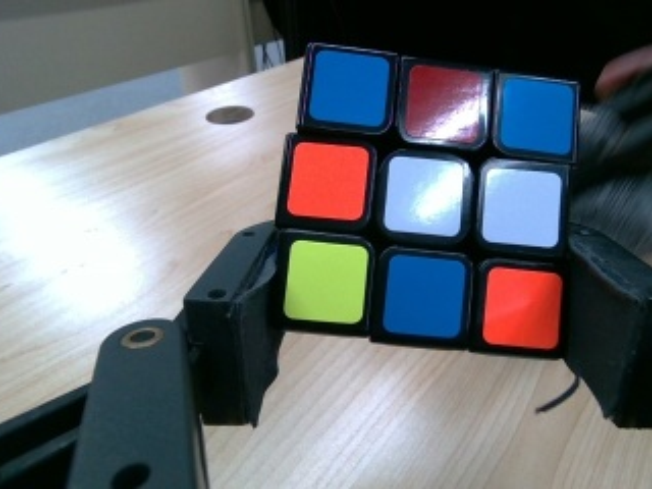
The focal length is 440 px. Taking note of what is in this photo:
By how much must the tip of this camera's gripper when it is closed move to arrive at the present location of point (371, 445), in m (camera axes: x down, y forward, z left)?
(0.083, 0.075, 0.001)

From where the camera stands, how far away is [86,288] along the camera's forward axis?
0.273 meters

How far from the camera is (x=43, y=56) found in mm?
1361

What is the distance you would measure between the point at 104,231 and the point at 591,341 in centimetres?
31.4

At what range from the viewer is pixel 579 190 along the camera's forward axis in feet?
0.634

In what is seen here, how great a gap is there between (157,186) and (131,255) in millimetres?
87

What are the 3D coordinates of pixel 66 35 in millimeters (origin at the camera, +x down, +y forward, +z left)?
(-621, 1383, 765)

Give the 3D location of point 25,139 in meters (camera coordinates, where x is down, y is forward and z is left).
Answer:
(-0.322, 1.439, 0.913)

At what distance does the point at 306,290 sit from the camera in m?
0.087

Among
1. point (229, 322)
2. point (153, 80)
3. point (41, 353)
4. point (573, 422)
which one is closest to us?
point (229, 322)

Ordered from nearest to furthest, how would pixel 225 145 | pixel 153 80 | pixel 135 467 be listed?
pixel 135 467, pixel 225 145, pixel 153 80

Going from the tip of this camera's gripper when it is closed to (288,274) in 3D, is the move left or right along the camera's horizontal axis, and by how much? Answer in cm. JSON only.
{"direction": "left", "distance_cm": 2.8}

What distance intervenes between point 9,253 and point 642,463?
0.368 meters

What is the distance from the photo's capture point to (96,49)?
1456 millimetres

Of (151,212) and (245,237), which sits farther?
(151,212)

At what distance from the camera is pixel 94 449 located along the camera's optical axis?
0.171 ft

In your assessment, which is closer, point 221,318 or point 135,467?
point 135,467

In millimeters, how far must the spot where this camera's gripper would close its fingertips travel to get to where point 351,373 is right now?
121

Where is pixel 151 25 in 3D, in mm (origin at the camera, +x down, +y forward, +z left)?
(-741, 1548, 583)

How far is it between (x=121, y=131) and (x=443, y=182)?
1.431 feet

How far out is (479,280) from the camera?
0.084 metres

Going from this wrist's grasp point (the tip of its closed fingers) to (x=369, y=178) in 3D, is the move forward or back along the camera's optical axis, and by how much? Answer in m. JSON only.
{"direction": "back", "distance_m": 0.021}

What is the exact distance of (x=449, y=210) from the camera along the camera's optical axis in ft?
0.285

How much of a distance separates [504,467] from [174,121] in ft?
1.400

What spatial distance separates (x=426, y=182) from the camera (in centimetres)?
8.8

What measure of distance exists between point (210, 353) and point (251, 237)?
0.098ft

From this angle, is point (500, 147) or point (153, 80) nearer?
point (500, 147)
